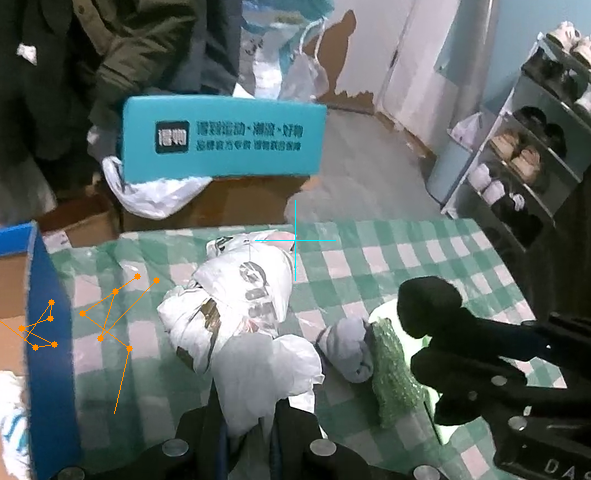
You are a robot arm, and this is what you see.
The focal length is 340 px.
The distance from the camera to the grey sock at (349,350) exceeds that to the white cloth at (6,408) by 13.7 cm.
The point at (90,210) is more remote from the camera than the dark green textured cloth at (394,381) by 33.4 cm.
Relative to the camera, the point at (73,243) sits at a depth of 59.1 cm.
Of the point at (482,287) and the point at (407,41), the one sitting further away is the point at (407,41).
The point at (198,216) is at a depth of 60.1 cm.
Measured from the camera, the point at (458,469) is 26.1 cm away.
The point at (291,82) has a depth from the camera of 57.5 cm.
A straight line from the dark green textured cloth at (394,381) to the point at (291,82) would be 51.1 cm long.
